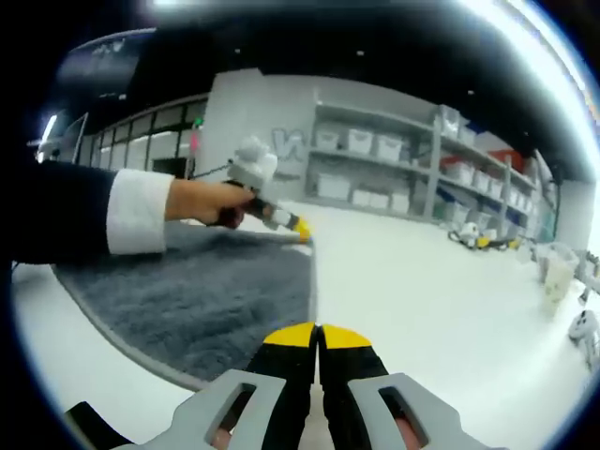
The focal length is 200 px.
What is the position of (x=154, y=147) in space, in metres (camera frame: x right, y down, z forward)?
(-3.393, -1.837, 2.935)

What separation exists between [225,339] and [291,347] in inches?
2.95

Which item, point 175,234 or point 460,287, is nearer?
point 460,287

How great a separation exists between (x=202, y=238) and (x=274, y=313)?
0.232m

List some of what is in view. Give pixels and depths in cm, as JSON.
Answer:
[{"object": "dark grey towel", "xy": [202, 295], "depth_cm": 16.7}, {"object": "white bench", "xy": [441, 309], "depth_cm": 19.6}]

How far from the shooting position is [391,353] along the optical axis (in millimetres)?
132

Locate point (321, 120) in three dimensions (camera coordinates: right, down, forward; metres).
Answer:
(0.115, -1.572, 2.449)

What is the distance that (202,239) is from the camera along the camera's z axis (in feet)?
1.023

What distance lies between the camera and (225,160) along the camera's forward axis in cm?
252.5

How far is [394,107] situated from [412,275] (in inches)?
119.85

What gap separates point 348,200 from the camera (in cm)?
243.3

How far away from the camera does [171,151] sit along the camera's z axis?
2996 mm

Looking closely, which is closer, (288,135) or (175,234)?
(175,234)

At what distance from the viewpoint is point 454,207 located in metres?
2.272

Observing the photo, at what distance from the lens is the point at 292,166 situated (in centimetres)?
266.7

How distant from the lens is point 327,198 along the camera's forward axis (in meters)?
2.344

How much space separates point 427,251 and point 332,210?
54.3 centimetres

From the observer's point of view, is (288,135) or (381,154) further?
(288,135)
